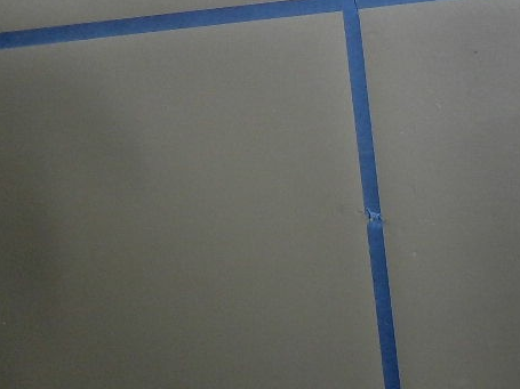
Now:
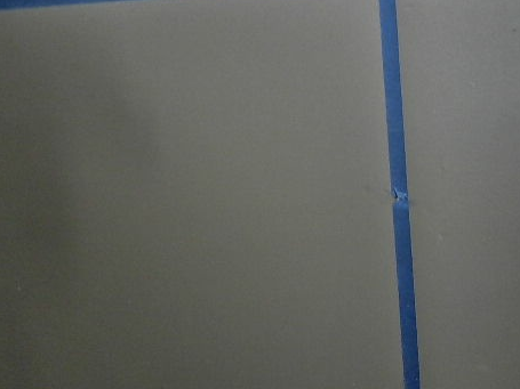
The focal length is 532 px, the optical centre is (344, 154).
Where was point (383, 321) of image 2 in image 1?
[363, 339]
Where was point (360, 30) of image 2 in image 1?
[328, 57]
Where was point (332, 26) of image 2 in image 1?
[300, 55]
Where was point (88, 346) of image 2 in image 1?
[73, 377]
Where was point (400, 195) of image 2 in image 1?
[373, 215]
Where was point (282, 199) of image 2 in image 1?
[259, 223]
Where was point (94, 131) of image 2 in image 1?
[73, 165]
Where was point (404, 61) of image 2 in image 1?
[371, 85]
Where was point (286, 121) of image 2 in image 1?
[260, 147]
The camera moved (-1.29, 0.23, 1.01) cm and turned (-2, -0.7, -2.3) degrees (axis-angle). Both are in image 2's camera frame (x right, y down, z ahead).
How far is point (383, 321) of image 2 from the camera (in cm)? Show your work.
Same point in image 1: (363, 339)
Lens distortion: small
With the camera's turn undone = (363, 339) rotated by (2, 0.7, 2.3) degrees = (362, 319)
Shift in x = 362 − 383 = -21 px
Pixels from centre = 362 − 344 = 18 px
Depth = (focal length × move right − pixels from centre × move ahead) ÷ shift = (532 × (-1.29) − 18 × 1.01) ÷ (-21) = (-686.28 − 18.18) ÷ (-21) = -704.46 ÷ (-21) = 33.5 cm
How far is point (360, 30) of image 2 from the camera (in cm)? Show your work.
Same point in image 1: (328, 57)
Lens distortion: small
With the camera's turn undone = (328, 57) rotated by (2, 0.7, 2.3) degrees = (339, 37)
Shift in x = 339 − 360 = -21 px
Pixels from centre = 339 − 344 = -5 px
Depth = (focal length × move right − pixels from centre × move ahead) ÷ shift = (532 × (-1.29) − (-5) × 1.01) ÷ (-21) = (-686.28 − (-5.05)) ÷ (-21) = -681.23 ÷ (-21) = 32.4 cm
